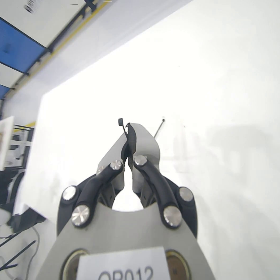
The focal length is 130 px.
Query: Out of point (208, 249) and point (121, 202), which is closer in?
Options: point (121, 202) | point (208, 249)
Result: point (208, 249)
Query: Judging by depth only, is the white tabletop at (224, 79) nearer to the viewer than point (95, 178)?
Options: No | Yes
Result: No
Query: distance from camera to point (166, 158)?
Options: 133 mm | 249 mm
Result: 249 mm
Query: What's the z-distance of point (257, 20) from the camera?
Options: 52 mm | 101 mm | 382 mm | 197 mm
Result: 197 mm
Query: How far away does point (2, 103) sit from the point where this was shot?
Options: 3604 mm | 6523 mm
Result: 3604 mm
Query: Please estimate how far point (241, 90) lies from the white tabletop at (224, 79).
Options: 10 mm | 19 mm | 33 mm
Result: 33 mm
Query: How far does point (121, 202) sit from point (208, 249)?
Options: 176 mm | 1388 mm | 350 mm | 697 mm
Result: 176 mm
